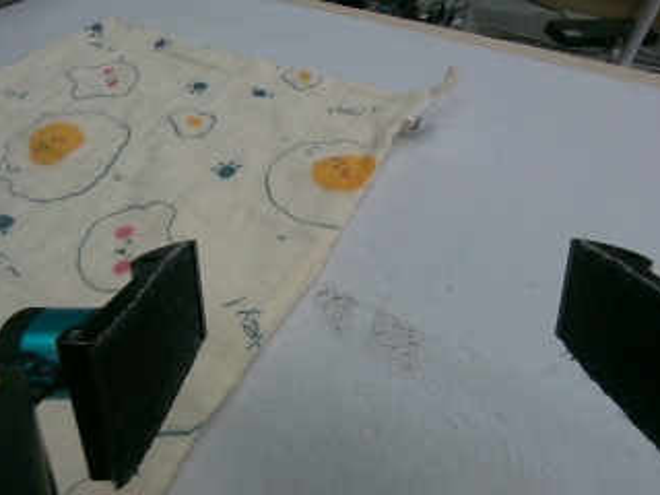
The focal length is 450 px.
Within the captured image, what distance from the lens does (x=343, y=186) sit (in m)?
0.246

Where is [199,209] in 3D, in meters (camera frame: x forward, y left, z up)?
(0.232, 0.067, 0.020)

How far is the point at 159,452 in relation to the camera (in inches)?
5.96

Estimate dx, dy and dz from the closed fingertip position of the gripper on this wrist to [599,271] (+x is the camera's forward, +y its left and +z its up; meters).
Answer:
(-0.026, -0.043, 0.002)

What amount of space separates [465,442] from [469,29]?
190.1cm

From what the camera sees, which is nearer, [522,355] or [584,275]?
[584,275]

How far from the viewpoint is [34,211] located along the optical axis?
0.753ft

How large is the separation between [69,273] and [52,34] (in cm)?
28.1

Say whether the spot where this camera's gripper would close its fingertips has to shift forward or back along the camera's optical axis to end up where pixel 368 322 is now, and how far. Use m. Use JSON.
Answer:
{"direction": "forward", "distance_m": 0.075}

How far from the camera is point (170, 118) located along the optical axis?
289mm

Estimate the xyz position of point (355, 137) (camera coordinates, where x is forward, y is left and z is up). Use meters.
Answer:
(0.278, -0.016, 0.068)

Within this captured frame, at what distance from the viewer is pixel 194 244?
0.104 m

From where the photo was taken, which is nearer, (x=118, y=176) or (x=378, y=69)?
(x=118, y=176)

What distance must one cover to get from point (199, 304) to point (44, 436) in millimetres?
99

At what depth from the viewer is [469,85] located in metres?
0.327

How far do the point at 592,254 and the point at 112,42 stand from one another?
0.399 meters

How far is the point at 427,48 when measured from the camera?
366 millimetres

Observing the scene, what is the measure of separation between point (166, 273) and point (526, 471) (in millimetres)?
135

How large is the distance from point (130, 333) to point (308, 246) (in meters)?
0.146

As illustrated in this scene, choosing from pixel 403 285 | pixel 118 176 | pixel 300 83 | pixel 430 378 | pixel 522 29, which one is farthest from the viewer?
pixel 522 29

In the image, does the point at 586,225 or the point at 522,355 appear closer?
the point at 522,355

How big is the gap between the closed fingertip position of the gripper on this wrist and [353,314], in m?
0.081

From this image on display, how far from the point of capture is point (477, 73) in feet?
1.116

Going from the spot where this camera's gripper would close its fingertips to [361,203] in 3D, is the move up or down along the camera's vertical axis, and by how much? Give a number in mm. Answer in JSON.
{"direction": "up", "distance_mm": 30}

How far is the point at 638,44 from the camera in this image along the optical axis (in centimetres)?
154.2

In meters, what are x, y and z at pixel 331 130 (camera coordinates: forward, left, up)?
(0.282, -0.001, 0.073)

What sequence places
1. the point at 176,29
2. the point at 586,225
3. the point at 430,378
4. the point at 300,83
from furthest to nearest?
1. the point at 176,29
2. the point at 300,83
3. the point at 586,225
4. the point at 430,378
